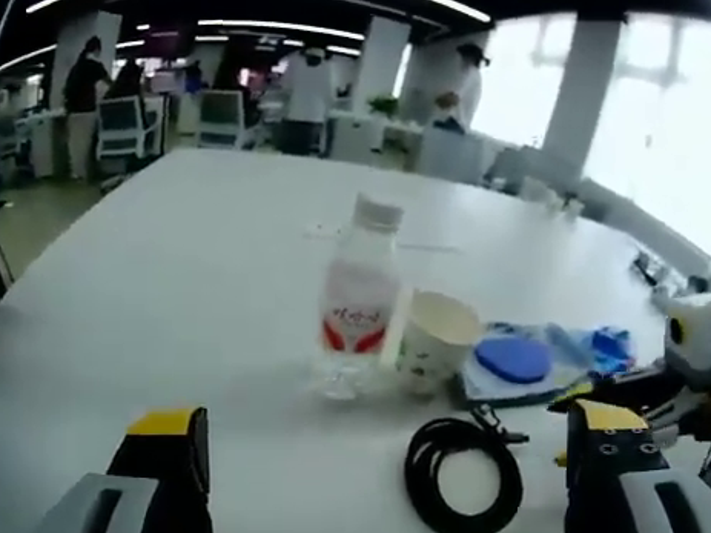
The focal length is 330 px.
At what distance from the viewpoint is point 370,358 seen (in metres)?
0.251

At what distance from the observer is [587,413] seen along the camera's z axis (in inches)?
2.90

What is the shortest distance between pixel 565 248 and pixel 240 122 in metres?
2.404

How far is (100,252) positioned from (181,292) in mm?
183

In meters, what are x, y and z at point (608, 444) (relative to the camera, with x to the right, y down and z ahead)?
(0.067, 0.048, 0.057)

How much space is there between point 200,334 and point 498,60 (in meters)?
4.618

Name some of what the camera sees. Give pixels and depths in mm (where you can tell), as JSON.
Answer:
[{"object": "clear water bottle", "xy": [358, 295]}, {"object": "white table", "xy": [162, 292], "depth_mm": 344}, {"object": "small blue bag", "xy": [607, 346], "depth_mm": 384}, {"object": "paper cup", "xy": [435, 338], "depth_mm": 246}, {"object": "coiled black cable", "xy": [464, 453]}]

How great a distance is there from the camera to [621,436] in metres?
0.058

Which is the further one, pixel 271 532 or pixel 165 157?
pixel 165 157

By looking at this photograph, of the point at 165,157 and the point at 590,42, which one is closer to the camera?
the point at 165,157

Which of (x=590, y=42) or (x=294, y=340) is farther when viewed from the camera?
(x=590, y=42)

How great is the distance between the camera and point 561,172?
2.107m

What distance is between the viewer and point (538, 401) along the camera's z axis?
0.983ft

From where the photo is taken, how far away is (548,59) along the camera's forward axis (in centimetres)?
253.9

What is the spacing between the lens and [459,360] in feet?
0.863

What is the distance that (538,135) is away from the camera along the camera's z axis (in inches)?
110.96

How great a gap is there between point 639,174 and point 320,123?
8.813 ft

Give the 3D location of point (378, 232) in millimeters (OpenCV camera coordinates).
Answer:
(15, -22, 208)
